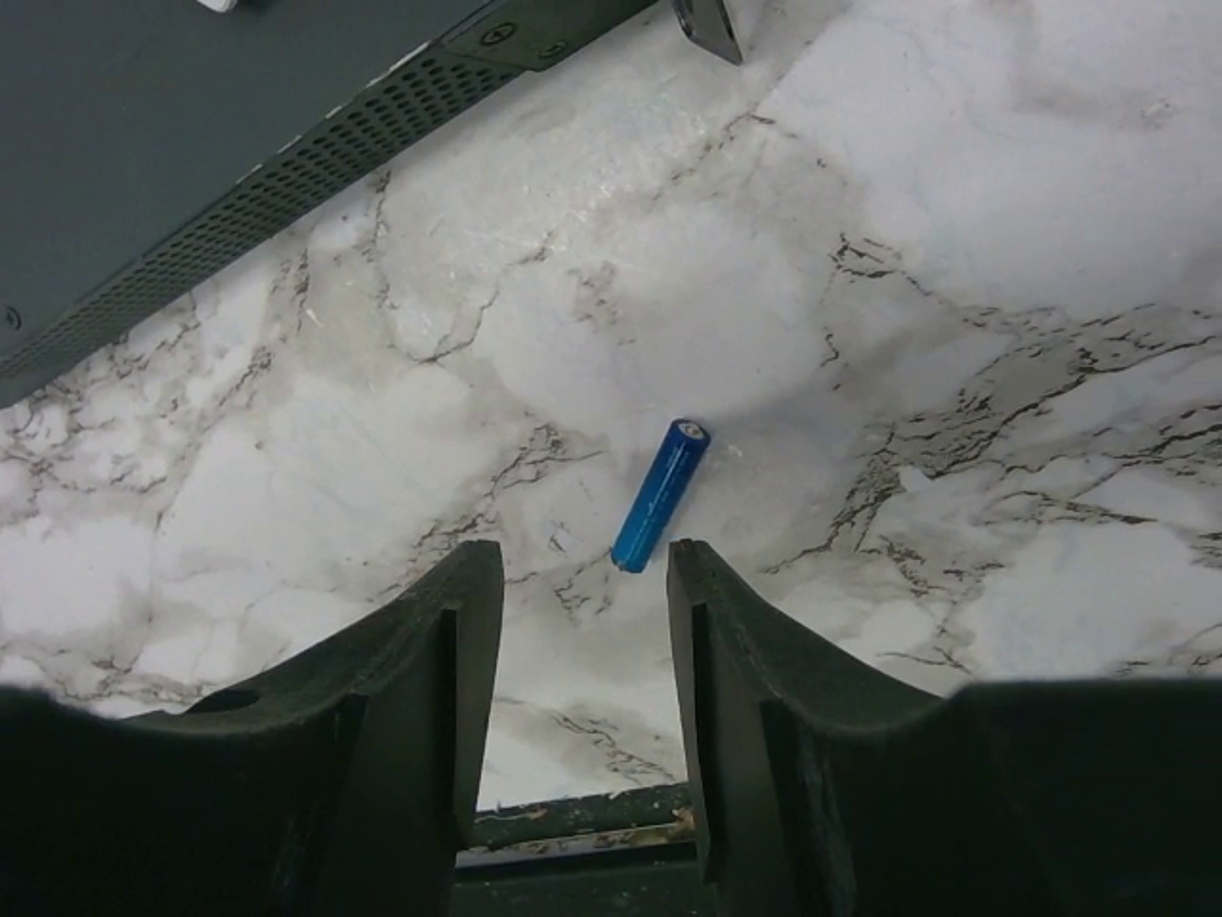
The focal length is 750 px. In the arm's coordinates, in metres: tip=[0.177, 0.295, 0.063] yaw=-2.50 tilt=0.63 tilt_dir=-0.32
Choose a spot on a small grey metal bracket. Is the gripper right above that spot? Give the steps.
Small grey metal bracket: pixel (718, 37)
Going straight down, the gripper lands at: (655, 486)
Error right in the picture ≈ 0.016 m
Error up in the picture ≈ 0.095 m
Picture right, in the arm's axes = (cos(yaw), sin(yaw)) = (cos(-2.50), sin(-2.50)) = (-0.801, -0.598)
Picture up, in the arm's axes = (-sin(yaw), cos(yaw)) = (0.598, -0.801)
Move = error right × picture right + error up × picture up = 0.016 × (-0.801, -0.598) + 0.095 × (0.598, -0.801) = (0.044, -0.086) m
New position = tip + move = (0.177, 0.295) + (0.044, -0.086) = (0.221, 0.209) m
Length of the move = √(0.044² + (-0.086)²) = 0.097 m
Lined up (within 0.02 m)? 0.097 ≥ 0.02, so no
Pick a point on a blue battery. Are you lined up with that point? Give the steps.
Blue battery: pixel (684, 444)
Going straight down, the gripper lands at: (655, 486)
Error right in the picture ≈ 0.008 m
Error up in the picture ≈ 0.012 m
Picture right, in the arm's axes = (cos(yaw), sin(yaw)) = (cos(-2.50), sin(-2.50)) = (-0.801, -0.598)
Picture up, in the arm's axes = (-sin(yaw), cos(yaw)) = (0.598, -0.801)
Move = error right × picture right + error up × picture up = 0.008 × (-0.801, -0.598) + 0.012 × (0.598, -0.801) = (0.001, -0.014) m
New position = tip + move = (0.177, 0.295) + (0.001, -0.014) = (0.178, 0.281) m
Length of the move = √(0.001² + (-0.014)²) = 0.014 m
Lined up (within 0.02 m)? 0.014 < 0.02, so yes
